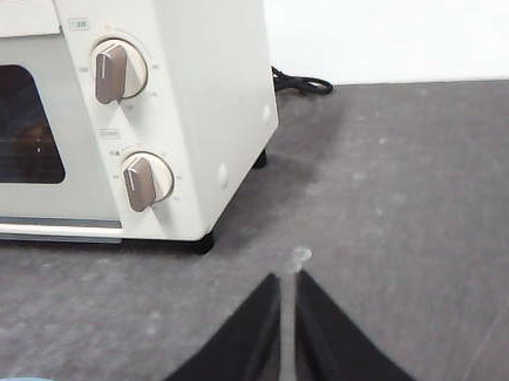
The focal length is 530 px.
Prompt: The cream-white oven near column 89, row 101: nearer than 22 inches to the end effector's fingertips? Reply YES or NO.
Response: YES

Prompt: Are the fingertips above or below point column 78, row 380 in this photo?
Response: above

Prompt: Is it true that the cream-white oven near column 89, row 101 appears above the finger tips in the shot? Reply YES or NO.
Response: YES

